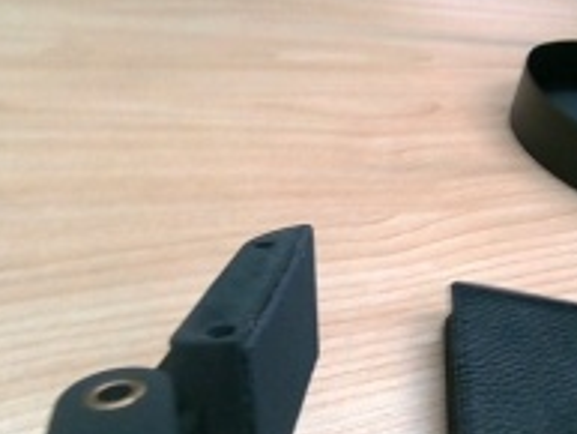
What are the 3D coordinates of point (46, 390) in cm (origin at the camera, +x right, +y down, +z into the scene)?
(-6.1, 4.5, 18.0)

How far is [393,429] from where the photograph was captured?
0.176 m

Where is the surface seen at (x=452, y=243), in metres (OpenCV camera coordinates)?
(0.064, 0.010, 0.247)

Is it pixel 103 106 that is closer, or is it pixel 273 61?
pixel 103 106

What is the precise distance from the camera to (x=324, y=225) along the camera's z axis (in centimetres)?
24.8

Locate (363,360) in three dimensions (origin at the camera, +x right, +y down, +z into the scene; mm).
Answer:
(23, 44, 196)

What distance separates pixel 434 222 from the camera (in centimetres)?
25.7

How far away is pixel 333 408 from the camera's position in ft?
0.594

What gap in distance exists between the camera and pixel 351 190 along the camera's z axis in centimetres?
26.8

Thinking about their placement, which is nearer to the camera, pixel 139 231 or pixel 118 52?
pixel 139 231

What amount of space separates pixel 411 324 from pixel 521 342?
1.43 inches

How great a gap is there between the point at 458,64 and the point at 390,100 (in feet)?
0.269

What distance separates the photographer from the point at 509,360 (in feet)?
0.622

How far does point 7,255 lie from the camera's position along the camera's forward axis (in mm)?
219

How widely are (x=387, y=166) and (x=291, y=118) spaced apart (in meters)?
0.053

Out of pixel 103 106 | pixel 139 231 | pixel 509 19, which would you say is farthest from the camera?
pixel 509 19

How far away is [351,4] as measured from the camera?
0.449 metres

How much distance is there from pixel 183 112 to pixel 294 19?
0.142 meters

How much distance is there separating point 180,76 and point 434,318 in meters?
0.184

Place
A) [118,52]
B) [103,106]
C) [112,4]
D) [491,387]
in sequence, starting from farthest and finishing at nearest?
[112,4] > [118,52] > [103,106] > [491,387]

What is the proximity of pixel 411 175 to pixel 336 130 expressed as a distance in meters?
0.045

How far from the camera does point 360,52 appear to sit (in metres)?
0.385

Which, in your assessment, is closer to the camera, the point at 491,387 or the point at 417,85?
the point at 491,387
